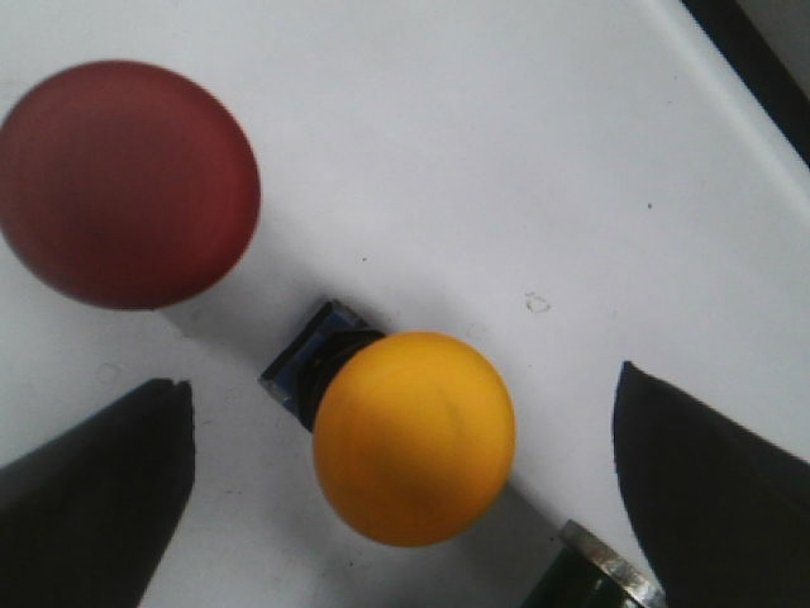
If the robot picked up the red button @ (130, 174), which horizontal direction would it need to carry it to reach the yellow button @ (414, 423)?
=> right
Up or down in the image: which way must the yellow button @ (414, 423) move to reach the red button @ (130, 174)?
=> up
With the gripper camera view in mind, would the yellow button @ (414, 423) be narrower than 7cm?
=> yes
